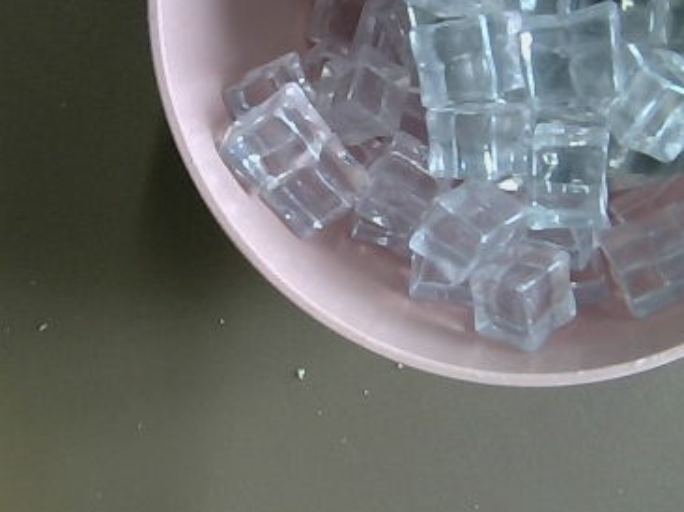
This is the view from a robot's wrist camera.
<question>Compute the depth of point x=346, y=367 in camera coordinates. Report lengths in mm.</question>
<answer>330</answer>
<question>Compute the depth of point x=290, y=266 in camera coordinates. Report lengths in mm.</question>
<answer>241</answer>
<question>Compute the depth of point x=40, y=511 in camera coordinates. Report lengths in mm.</question>
<answer>330</answer>
<question>Compute the depth of point x=481, y=277 in camera coordinates. Report lengths in mm.</question>
<answer>253</answer>
<question>Compute the depth of point x=507, y=255 in camera coordinates. Report lengths in mm.</question>
<answer>249</answer>
<question>Compute the depth of point x=352, y=331 in camera coordinates. Report lengths in mm.</question>
<answer>233</answer>
<question>How far is point x=554, y=258 from me, looking through this camera? Report lengths in mm.</question>
<answer>250</answer>
